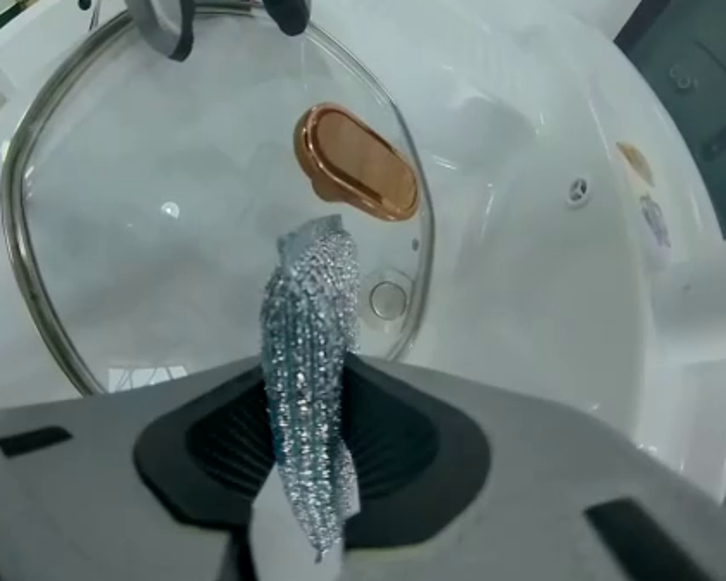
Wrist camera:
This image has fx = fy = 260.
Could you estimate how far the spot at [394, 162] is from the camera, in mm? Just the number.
115
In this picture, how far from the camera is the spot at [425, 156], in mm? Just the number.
262
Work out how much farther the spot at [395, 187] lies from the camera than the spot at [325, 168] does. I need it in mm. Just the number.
28
